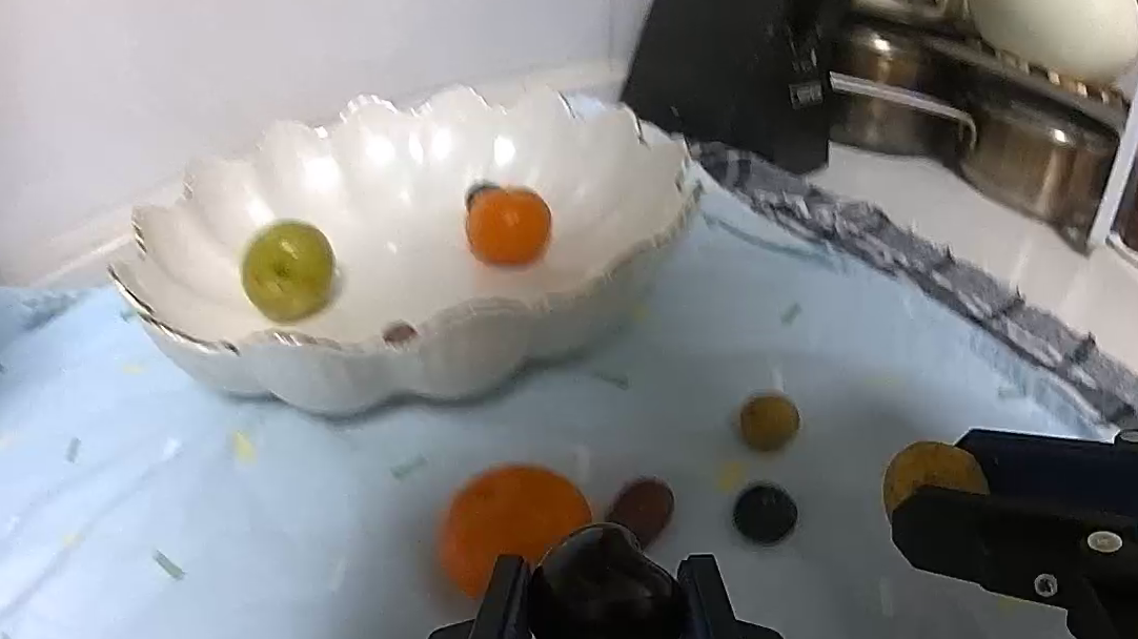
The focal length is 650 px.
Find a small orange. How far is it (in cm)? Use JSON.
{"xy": [509, 226], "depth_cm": 31.3}
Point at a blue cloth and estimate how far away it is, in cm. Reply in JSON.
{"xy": [118, 536], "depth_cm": 19.9}
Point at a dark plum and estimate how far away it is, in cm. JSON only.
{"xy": [604, 599], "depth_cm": 10.8}
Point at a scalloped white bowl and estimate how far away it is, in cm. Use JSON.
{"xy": [444, 368], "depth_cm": 21.3}
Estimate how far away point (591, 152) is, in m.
0.355
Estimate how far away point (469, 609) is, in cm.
19.2
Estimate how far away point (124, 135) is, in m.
0.285
